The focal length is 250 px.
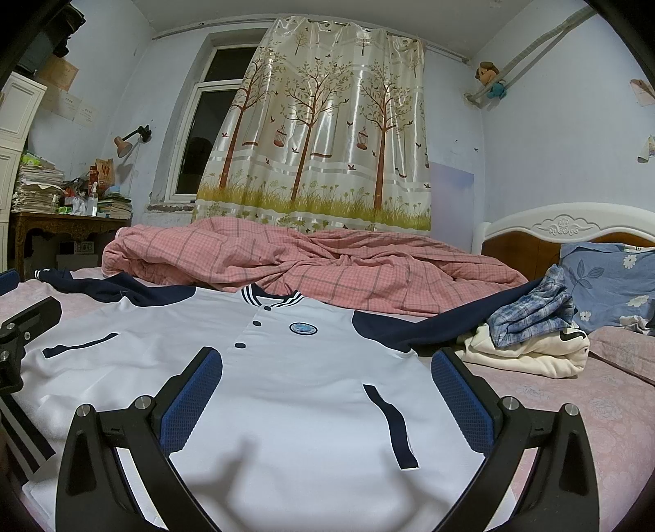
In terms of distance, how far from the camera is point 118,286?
446 millimetres

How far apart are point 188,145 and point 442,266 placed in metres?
1.822

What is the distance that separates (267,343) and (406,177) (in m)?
1.306

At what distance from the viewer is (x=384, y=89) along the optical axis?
1296mm

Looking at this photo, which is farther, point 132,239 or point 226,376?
point 132,239

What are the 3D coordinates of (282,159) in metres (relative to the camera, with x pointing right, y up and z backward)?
(-0.262, 0.681, -1.354)

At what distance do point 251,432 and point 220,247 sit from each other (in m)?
0.659

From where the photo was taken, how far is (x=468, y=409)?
71 mm

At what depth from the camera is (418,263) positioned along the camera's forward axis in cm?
82.1

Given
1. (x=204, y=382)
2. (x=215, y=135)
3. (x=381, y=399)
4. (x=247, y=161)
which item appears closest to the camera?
(x=204, y=382)

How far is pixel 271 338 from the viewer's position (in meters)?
0.438

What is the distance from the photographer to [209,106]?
1.433 metres

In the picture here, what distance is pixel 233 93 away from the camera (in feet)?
4.690

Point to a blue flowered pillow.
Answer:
(610, 278)

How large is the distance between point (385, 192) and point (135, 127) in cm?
187.7

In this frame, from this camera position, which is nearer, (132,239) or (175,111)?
(132,239)

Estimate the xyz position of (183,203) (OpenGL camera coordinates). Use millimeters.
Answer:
(-911, 457, -1363)

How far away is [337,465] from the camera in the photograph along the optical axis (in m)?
0.154
